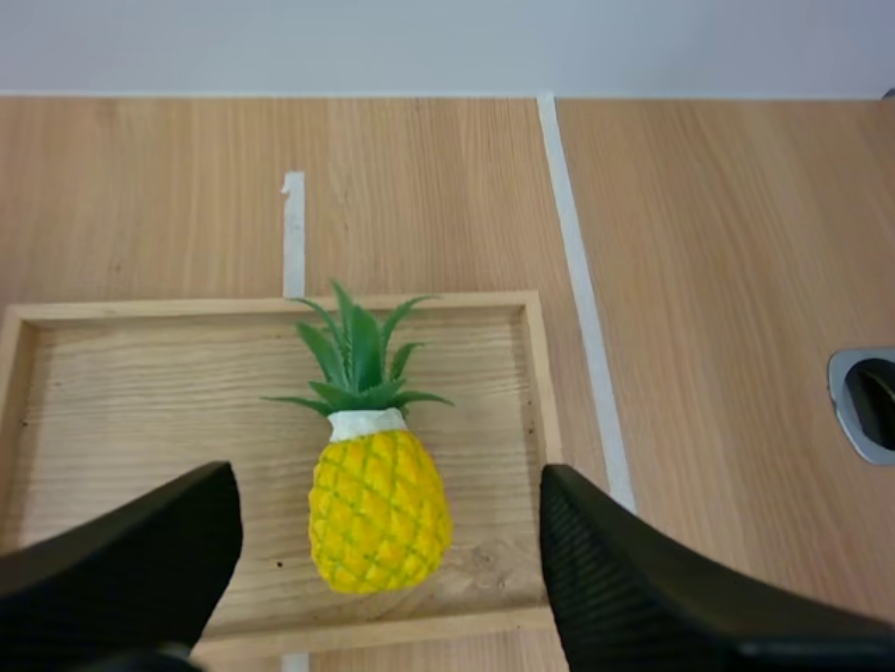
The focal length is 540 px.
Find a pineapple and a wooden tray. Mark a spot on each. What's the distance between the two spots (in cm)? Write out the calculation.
Pineapple: pixel (381, 525), depth ≈ 19.9 cm
Wooden tray: pixel (122, 395), depth ≈ 26.0 cm
Gap in the image plane ≈ 14.0 cm
Depth gap = 26.0 − 19.9 = 6.1 cm
Distance = √(gap in the image plane² + depth gap²) = √(14.0² + 6.1²) = 15.3 cm
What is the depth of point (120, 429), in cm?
25.5
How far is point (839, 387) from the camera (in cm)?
31.1
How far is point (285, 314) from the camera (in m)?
0.271
